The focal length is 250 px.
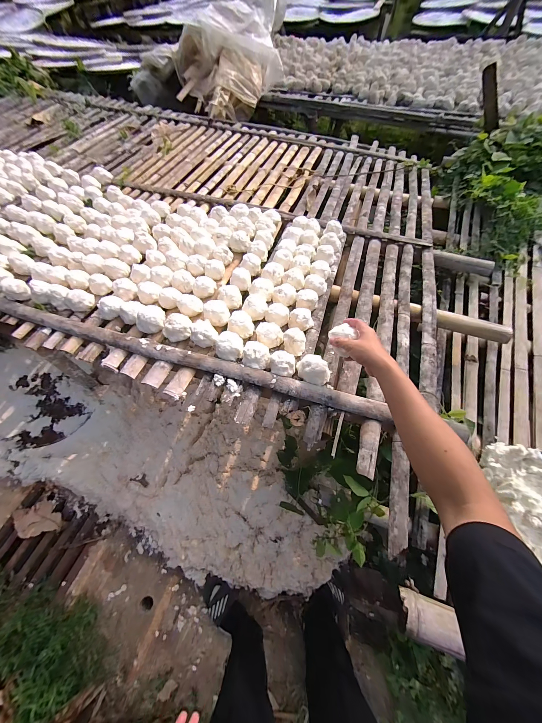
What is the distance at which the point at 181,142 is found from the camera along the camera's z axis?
1461 mm

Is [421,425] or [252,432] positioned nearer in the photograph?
[421,425]

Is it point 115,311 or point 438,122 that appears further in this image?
point 438,122

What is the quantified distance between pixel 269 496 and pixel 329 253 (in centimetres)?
98.2

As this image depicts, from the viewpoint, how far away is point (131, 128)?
5.056 feet

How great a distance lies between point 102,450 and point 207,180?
1453mm

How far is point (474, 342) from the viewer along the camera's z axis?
887 mm

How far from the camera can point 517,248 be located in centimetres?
105.4

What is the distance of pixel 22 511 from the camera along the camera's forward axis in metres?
1.139

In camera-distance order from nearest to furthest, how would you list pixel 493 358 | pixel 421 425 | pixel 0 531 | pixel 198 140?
pixel 421 425 < pixel 493 358 < pixel 0 531 < pixel 198 140

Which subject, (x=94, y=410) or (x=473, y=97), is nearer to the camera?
(x=94, y=410)

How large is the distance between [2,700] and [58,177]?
1972mm

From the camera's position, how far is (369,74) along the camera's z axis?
180.1 cm

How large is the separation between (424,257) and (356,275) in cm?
28.0

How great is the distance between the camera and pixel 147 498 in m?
1.108

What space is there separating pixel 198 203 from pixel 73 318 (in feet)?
2.434

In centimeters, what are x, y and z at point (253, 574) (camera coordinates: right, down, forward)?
(-7.0, 84.6, 100.7)

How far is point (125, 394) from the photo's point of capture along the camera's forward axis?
51.36 inches

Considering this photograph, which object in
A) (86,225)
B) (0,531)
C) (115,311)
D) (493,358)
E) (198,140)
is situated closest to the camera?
(115,311)

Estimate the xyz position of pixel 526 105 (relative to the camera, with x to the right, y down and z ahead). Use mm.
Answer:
(1521, -1528, 1520)

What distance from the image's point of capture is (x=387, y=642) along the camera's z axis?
0.962 metres

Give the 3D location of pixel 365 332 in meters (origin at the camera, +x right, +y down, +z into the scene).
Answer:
(0.193, -0.059, 0.521)

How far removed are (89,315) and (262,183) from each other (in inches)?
39.80
